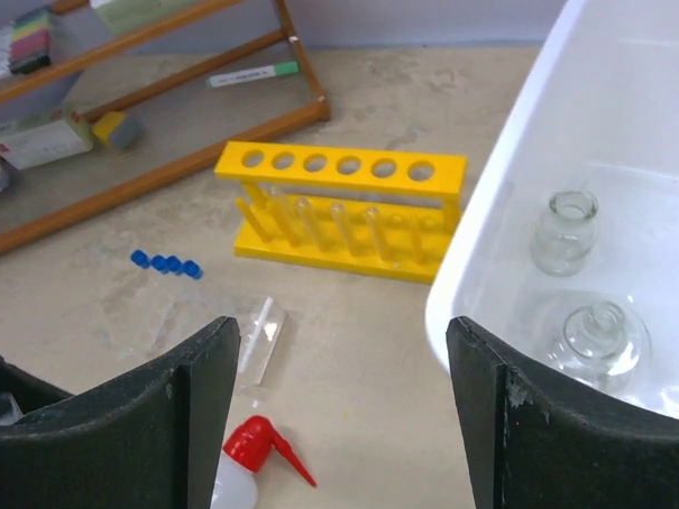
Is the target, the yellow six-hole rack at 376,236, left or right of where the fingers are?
Right

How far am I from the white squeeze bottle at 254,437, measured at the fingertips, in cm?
Approx. 26 centimeters

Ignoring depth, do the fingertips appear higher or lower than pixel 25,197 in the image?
Lower

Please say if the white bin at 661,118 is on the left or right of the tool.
Right

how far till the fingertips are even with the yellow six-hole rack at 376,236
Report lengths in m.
Approx. 0.21 meters

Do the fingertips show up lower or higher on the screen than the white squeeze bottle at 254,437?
Higher

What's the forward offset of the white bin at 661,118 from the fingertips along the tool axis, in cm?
Approx. 27 centimeters

